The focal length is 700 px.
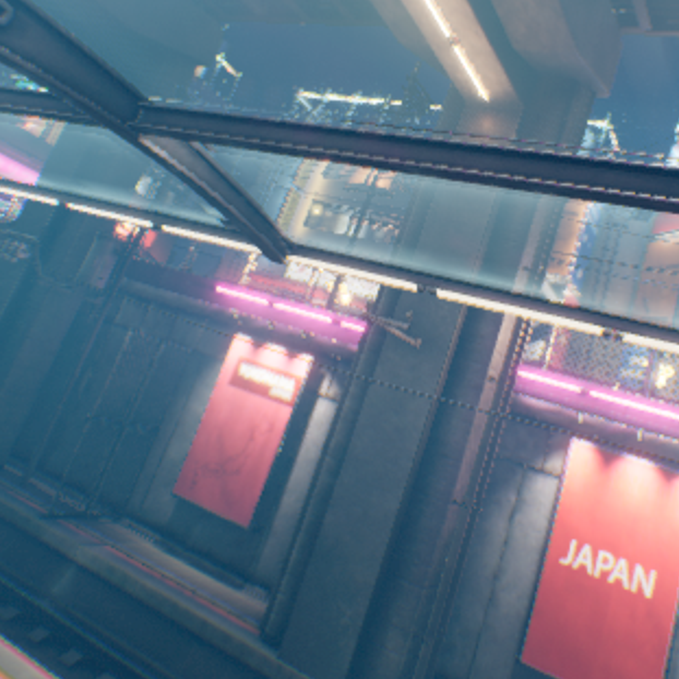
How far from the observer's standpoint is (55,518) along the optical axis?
1968cm

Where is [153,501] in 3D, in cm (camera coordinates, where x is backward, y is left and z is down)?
(-2123, 489, 415)

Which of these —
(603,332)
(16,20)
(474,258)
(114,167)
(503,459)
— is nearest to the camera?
(16,20)

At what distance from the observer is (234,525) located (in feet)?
64.8

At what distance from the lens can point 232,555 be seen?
1957 centimetres

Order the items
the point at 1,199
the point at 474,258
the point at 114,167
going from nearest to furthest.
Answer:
1. the point at 474,258
2. the point at 114,167
3. the point at 1,199

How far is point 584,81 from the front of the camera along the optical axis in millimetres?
15283

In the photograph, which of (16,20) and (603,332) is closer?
(16,20)

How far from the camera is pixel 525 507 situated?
634 inches

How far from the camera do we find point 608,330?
24.3 ft

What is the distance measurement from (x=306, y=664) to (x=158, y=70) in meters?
17.7

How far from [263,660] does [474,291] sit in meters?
10.1

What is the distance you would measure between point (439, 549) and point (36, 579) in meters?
9.47

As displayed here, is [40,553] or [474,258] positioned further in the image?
[40,553]

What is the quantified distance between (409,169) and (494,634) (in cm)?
1311

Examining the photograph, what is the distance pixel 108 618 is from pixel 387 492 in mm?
6876

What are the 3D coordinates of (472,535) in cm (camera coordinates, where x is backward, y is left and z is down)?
(-1657, -310, 426)

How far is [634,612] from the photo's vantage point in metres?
14.0

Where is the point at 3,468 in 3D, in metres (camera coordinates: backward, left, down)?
(-22.86, 9.53, 3.40)

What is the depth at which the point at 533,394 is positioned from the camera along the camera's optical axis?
16348mm

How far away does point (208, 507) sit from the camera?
19451 mm

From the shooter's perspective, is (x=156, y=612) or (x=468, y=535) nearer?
(x=468, y=535)

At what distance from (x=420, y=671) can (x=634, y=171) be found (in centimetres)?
1239
